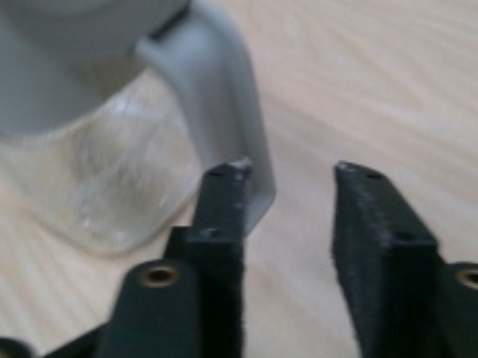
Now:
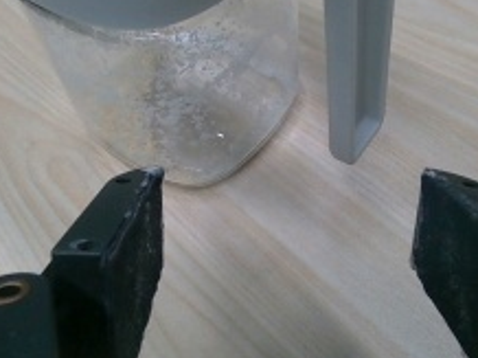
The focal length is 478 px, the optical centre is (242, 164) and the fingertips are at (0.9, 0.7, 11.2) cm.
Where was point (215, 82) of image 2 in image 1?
[132, 155]
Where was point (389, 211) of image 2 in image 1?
[292, 275]
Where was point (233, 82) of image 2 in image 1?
[150, 154]
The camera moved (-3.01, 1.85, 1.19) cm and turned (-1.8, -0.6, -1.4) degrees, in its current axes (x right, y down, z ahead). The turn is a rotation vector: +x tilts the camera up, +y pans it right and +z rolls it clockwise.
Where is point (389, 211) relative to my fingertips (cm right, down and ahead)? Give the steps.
Match in image 1: (292, 275)
Lens distortion: small
With the camera's turn undone = (292, 275) rotated by (1.8, 0.6, 1.4) degrees = (294, 261)
Shift in x = 294 - 389 = -95 px
Pixels from centre = 294 - 242 = 52 px
Depth = (focal length * move right - pixels from centre * move ahead) / shift = (478 * (-3.01) - 52 * 1.19) / (-95) = (-1438.78 - 61.88) / (-95) = -1500.66 / (-95) = 15.8 cm
Right of the camera = (x - centre x) * depth / focal length = (389 - 242) * 15.8 / 478 = 4.9 cm
Down from the camera = (y - centre y) * depth / focal length = (211 - 164) * 15.8 / 478 = 1.6 cm
Offset = (right, down, depth) - fingertips = (4.9, 1.6, 15.8) - (0.9, 0.7, 11.2) = (4.0, 0.9, 4.6) cm
If I closed now, would that point be between the fingertips? no
